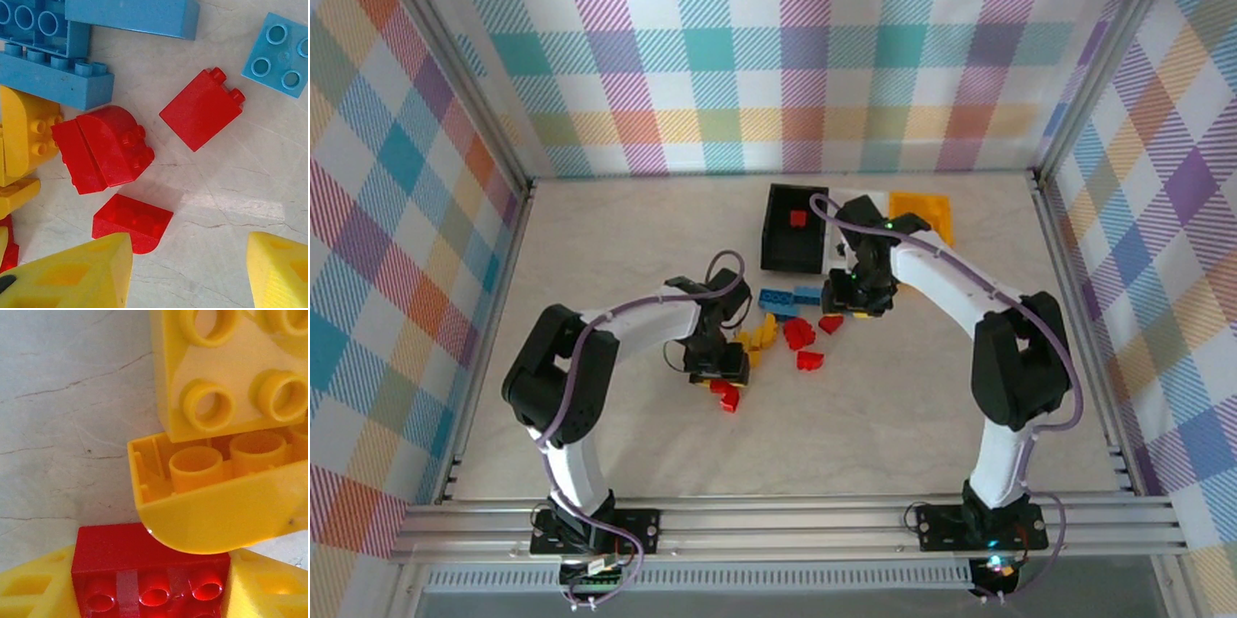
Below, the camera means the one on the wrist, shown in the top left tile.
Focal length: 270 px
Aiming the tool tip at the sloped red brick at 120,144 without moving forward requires 1.5 inches to the left and 0.2 inches up.
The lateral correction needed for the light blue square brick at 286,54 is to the right.
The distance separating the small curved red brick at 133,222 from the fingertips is 3.7 inches.
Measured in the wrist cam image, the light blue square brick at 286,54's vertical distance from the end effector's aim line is 2.2 inches up.
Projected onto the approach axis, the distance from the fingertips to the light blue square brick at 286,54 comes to 2.6 inches.
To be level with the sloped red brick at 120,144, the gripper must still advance 2.8 inches.
